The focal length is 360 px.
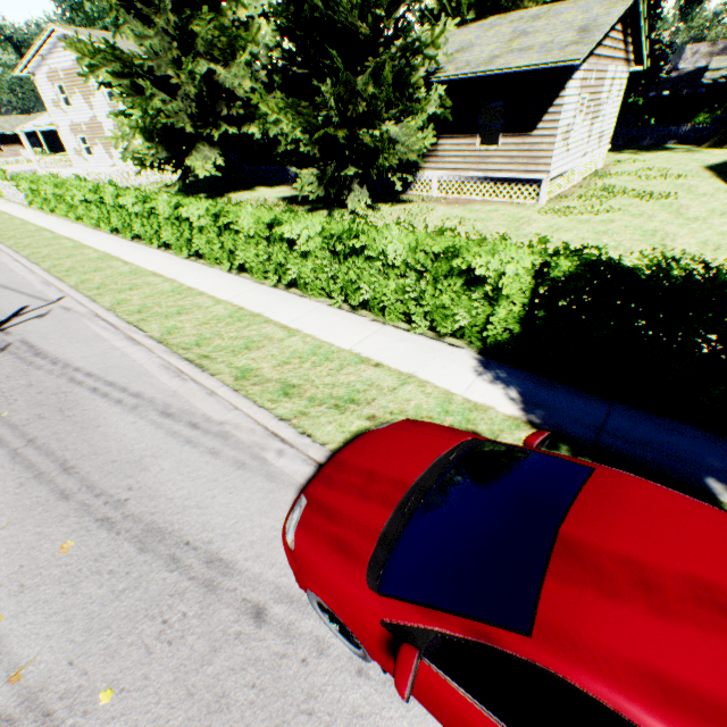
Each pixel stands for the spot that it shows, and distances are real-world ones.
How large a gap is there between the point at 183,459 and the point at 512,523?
13.9 feet

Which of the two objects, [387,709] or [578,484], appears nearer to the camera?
[578,484]

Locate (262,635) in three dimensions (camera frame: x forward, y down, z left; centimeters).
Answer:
(315, 236, 87)

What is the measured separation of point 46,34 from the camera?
26.6 meters

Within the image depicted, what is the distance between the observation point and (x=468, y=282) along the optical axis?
232 inches

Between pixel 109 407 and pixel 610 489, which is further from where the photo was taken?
pixel 109 407

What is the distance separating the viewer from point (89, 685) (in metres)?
2.94

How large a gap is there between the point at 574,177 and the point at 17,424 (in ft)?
72.8

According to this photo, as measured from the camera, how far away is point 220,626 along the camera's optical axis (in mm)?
3227

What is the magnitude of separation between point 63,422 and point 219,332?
9.71ft

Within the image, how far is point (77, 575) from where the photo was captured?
368 cm

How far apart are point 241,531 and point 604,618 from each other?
11.1 ft

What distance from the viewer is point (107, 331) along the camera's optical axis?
26.8 feet

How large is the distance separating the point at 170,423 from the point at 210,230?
6941 millimetres

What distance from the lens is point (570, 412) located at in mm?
4941

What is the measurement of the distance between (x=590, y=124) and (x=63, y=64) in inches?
1473

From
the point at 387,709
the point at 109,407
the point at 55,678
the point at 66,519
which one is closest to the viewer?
the point at 387,709

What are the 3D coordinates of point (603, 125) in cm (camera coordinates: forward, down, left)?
(1842, -1206, -1218)

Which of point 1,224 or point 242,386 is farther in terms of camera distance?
point 1,224

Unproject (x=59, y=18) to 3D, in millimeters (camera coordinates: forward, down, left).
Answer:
(76750, -72793, 64158)

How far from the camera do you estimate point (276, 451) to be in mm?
4883

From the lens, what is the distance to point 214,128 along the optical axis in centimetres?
1983

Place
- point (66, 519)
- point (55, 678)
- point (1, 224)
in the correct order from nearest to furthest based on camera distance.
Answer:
point (55, 678)
point (66, 519)
point (1, 224)
